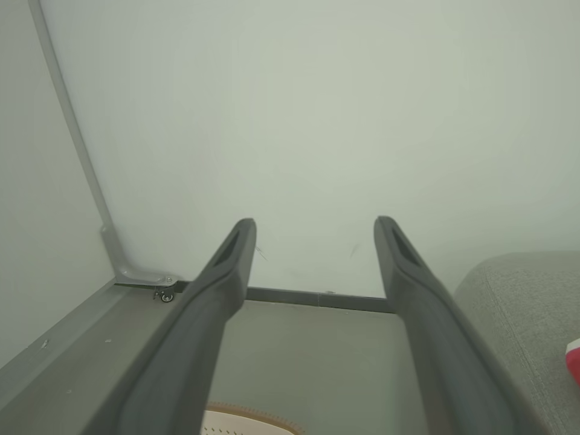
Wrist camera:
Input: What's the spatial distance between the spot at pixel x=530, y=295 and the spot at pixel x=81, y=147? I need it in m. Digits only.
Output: 1.106
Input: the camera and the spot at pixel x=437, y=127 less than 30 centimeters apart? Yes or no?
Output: No.
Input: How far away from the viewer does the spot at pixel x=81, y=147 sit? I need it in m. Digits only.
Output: 0.902
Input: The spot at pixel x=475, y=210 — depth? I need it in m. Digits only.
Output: 0.658
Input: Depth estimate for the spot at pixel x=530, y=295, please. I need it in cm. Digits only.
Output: 34.4
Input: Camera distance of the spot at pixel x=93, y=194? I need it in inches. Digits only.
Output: 37.3
